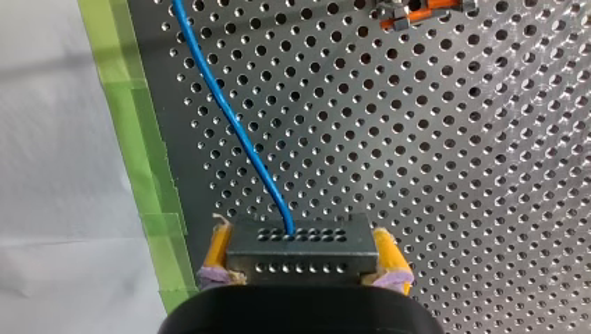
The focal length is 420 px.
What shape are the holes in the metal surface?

The holes are round.

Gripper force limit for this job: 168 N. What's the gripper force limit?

168 N

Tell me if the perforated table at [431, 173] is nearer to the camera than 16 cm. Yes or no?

no

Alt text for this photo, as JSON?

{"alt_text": "Wrist-camera view of a gripper above a perforated metal surface, with a blue cable and green tape along the left edge"}

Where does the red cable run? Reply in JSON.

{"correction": "The cable is blue, not red", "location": "from the top of the photo down to the grey perforated part at the gripper"}

